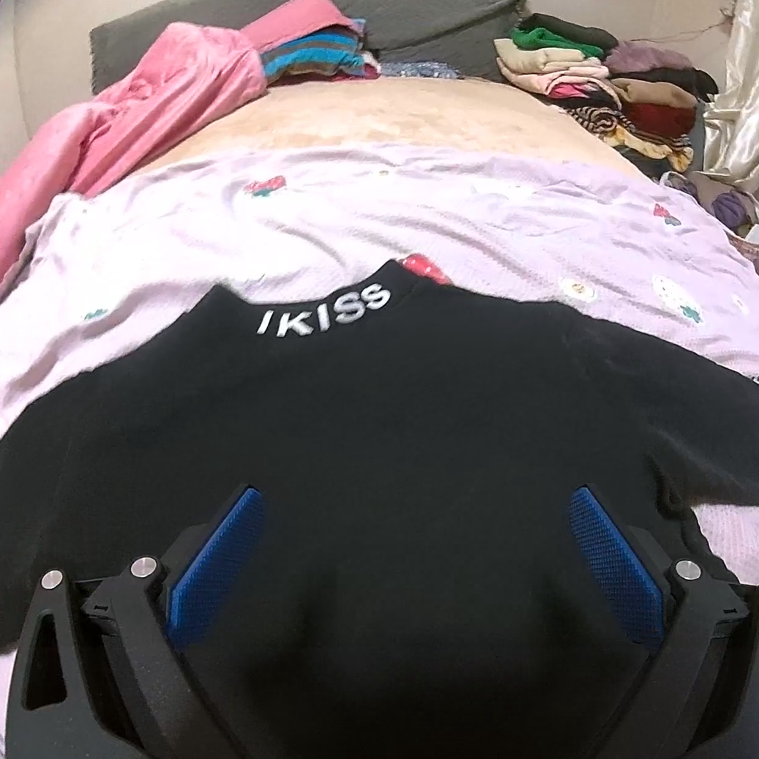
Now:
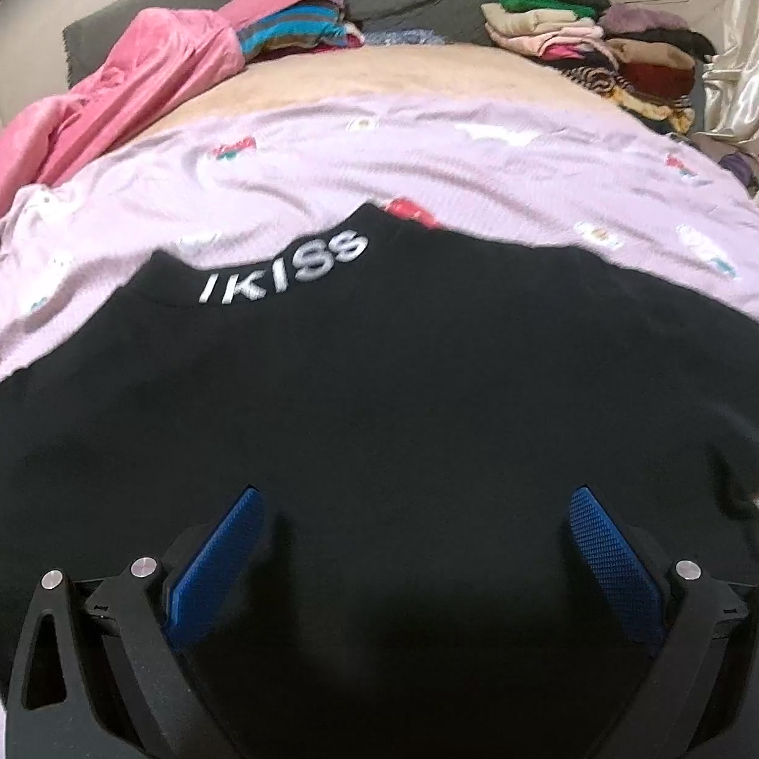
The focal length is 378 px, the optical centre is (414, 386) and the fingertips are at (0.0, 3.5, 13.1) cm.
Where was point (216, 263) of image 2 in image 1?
[264, 299]
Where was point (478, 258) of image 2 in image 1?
[476, 309]
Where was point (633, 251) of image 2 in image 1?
[606, 303]
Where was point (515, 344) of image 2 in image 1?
[500, 378]
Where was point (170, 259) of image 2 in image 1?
[228, 293]
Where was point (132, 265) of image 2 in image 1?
[192, 293]
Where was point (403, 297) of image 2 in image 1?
[417, 341]
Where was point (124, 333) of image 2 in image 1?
[192, 352]
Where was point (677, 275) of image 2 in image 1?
[642, 322]
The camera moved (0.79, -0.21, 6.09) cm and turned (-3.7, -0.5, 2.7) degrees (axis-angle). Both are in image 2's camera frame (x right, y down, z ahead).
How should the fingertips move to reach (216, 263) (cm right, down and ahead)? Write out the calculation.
In image 1: (264, 299)
Lens distortion: too large to triangulate
Depth ≈ 20.0 cm
Right of the camera ≈ -12.1 cm
Down from the camera ≈ -7.5 cm
Offset = (right, down, depth) − fingertips = (-12.1, -7.5, 20.0) − (0.0, 3.5, 13.1) = (-12.1, -11.0, 6.9) cm
Is that point where the fingertips would close? no
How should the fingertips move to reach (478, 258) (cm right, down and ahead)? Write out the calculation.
In image 1: (476, 309)
Lens distortion: too large to triangulate
Depth ≈ 19.5 cm
Right of the camera ≈ 3.5 cm
Down from the camera ≈ -6.9 cm
Offset = (right, down, depth) − fingertips = (3.5, -6.9, 19.5) − (0.0, 3.5, 13.1) = (3.5, -10.4, 6.4) cm
Is that point where the fingertips would close? no
